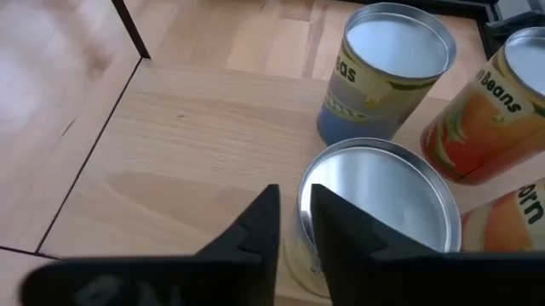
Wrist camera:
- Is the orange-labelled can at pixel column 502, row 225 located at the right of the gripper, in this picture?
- Yes
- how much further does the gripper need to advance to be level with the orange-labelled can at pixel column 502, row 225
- Looks like 29 millimetres.
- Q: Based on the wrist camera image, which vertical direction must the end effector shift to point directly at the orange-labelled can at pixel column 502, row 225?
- It's down.
